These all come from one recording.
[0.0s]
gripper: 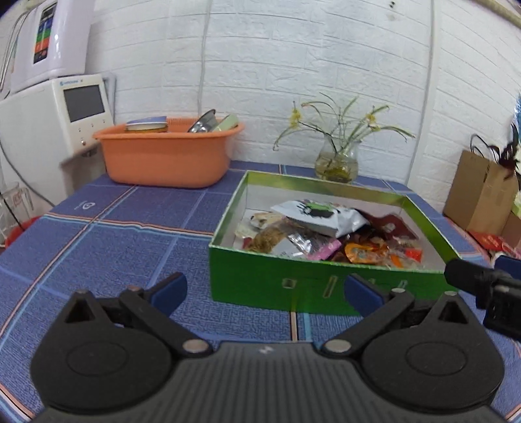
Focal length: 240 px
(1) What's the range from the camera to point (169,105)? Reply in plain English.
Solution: It's roughly 59.9 cm from the lens.
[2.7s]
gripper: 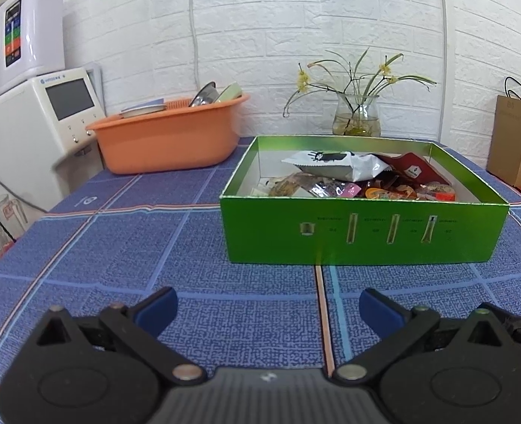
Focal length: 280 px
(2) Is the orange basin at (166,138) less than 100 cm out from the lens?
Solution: yes
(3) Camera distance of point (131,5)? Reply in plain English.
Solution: 53.9 cm or so.
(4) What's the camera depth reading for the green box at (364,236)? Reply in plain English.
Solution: Maybe 22.5 cm.
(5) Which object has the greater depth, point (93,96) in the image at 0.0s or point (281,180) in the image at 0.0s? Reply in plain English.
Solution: That would be point (93,96) in the image at 0.0s.
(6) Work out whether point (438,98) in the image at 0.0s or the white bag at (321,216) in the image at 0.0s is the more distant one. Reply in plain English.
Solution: Farther: point (438,98) in the image at 0.0s
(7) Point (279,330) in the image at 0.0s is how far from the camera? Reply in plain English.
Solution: It's roughly 20.8 cm from the lens.
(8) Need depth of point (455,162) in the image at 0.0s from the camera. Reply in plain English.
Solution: That's 64.9 cm.
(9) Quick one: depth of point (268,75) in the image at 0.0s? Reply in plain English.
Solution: 56.5 cm.
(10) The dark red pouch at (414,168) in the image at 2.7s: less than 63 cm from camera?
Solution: yes
